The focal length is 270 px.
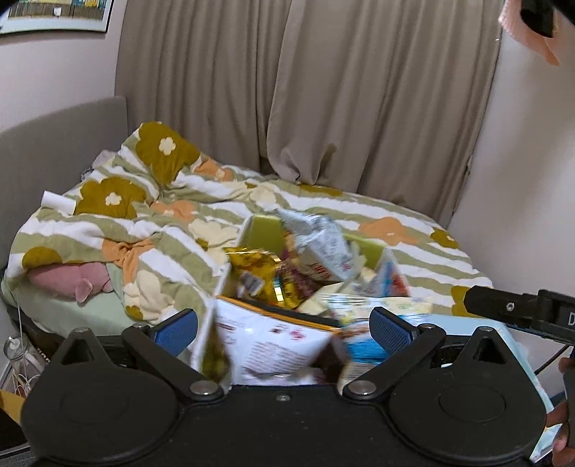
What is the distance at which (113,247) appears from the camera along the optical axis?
0.660 m

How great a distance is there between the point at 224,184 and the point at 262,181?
0.950 ft

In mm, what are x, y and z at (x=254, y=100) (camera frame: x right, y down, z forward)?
(-151, -771, 1233)

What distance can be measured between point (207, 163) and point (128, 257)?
2.162 feet

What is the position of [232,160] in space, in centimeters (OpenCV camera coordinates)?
(-29.6, -51.4, 147.2)

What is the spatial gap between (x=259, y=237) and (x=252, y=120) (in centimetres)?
109.7

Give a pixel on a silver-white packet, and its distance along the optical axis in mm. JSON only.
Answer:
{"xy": [323, 244], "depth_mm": 317}

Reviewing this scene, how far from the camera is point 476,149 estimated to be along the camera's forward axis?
4.016ft

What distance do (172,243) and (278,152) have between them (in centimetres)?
80.5

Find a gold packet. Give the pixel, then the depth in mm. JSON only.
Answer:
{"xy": [257, 266], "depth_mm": 316}

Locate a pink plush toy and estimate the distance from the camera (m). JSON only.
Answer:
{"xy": [72, 284], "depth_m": 0.555}

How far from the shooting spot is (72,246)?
0.562 meters

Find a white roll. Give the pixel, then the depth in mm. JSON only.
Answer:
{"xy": [57, 203], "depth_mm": 632}

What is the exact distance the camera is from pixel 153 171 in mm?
1015

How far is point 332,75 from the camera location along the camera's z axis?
3.649ft

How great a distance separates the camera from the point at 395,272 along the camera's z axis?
294 mm

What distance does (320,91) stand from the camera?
1160 millimetres

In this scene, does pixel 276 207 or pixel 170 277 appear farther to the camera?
pixel 276 207

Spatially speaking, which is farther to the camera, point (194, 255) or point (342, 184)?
point (342, 184)

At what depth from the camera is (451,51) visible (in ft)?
3.089

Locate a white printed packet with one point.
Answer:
(273, 341)

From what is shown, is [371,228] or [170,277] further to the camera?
[371,228]
